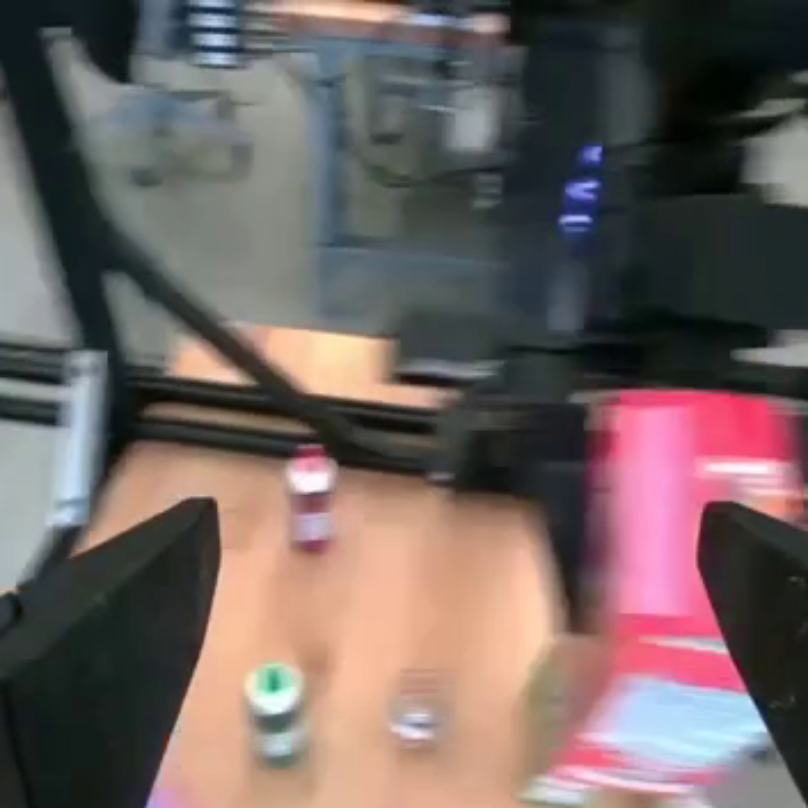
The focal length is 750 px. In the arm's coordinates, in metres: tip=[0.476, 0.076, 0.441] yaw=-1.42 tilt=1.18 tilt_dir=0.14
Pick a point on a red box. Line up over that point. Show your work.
Red box: pixel (676, 575)
Going straight down, the gripper lands: below the image
Gap right in the image ≈ 0.051 m
Gap up in the image ≈ 0.026 m
Image right, in the arm's axes = (cos(yaw), sin(yaw)) = (cos(-1.42), sin(-1.42)) = (0.150, -0.989)
Image up, in the arm's axes = (-sin(yaw), cos(yaw)) = (0.989, 0.150)
Move = gap right * image right + gap up * image up = 0.051 * (0.150, -0.989) + 0.026 * (0.989, 0.150) = (0.033, -0.047) m
Target = tip + move = (0.476, 0.076) + (0.033, -0.047) = (0.509, 0.029) m
Distance to move = sqrt(0.033^2 + (-0.047)^2) = 0.057 m
Lined up to begin with (within 0.02 m)? 0.057 >= 0.02, so no
